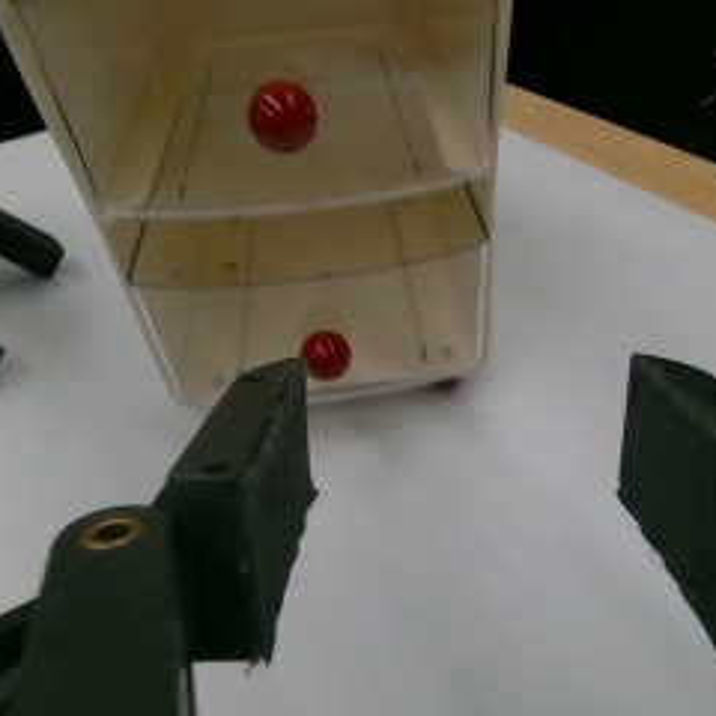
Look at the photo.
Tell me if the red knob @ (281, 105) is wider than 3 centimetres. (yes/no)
no

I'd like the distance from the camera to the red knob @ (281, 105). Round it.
16 centimetres

